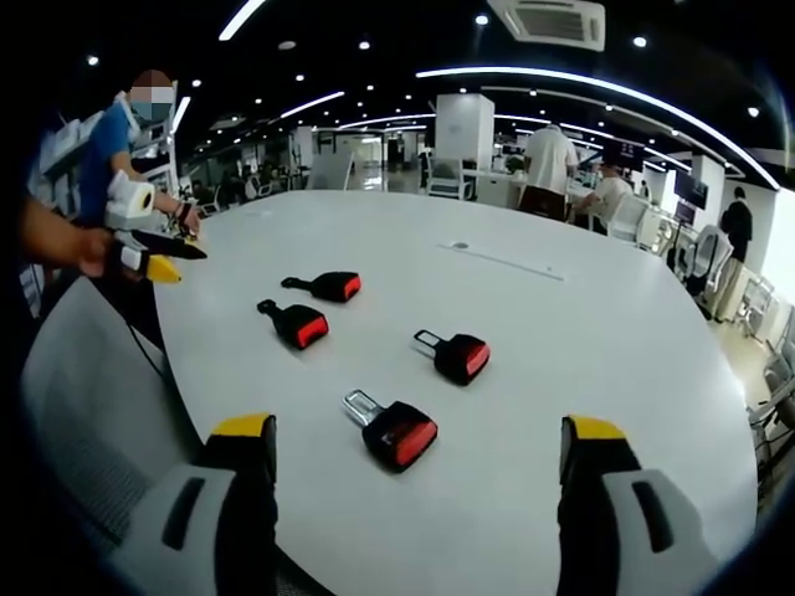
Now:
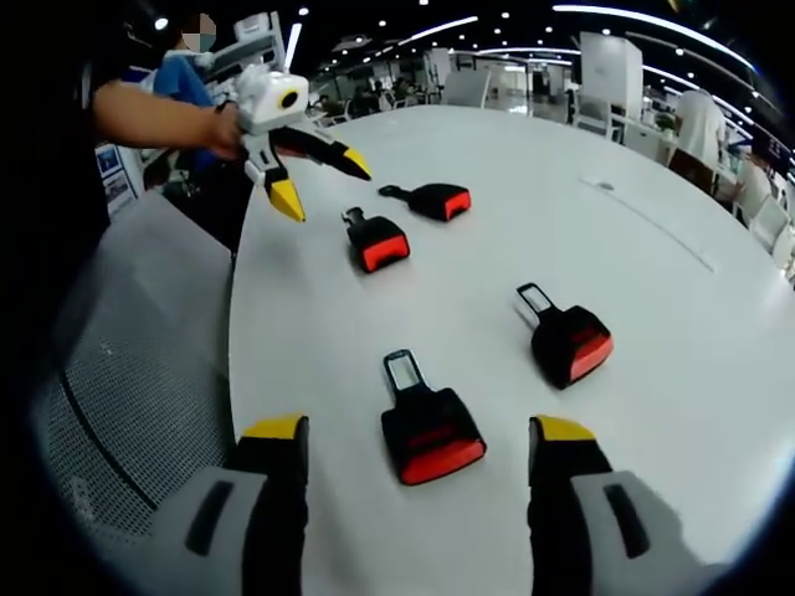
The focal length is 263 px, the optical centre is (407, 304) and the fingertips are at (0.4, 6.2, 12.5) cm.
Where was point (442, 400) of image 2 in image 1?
[396, 408]
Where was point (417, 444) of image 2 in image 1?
[392, 439]
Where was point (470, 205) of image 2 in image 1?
[360, 285]
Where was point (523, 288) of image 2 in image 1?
[418, 334]
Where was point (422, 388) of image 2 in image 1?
[379, 408]
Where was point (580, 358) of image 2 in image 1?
[470, 361]
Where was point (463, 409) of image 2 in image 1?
[412, 408]
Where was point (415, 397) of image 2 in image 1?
[378, 414]
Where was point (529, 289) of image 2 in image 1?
[422, 334]
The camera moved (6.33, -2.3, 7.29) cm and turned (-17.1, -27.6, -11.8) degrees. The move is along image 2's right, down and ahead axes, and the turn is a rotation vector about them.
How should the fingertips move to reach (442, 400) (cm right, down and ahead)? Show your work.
In image 1: (396, 408)
Lens distortion: too large to triangulate
Depth by eye ≈ 13.8 cm
Right of the camera ≈ 2.0 cm
Down from the camera ≈ 5.3 cm
Offset = (right, down, depth) - fingertips = (2.0, 5.3, 13.8) - (0.4, 6.2, 12.5) = (1.6, -0.9, 1.3) cm
Would the fingertips close on that exact spot? maybe
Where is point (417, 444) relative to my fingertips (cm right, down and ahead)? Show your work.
In image 1: (392, 439)
Lens distortion: too large to triangulate
Depth by eye ≈ 12.0 cm
Right of the camera ≈ 0.5 cm
Down from the camera ≈ 7.1 cm
Offset = (right, down, depth) - fingertips = (0.5, 7.1, 12.0) - (0.4, 6.2, 12.5) = (0.1, 0.9, -0.5) cm
Would the fingertips close on that exact spot? yes
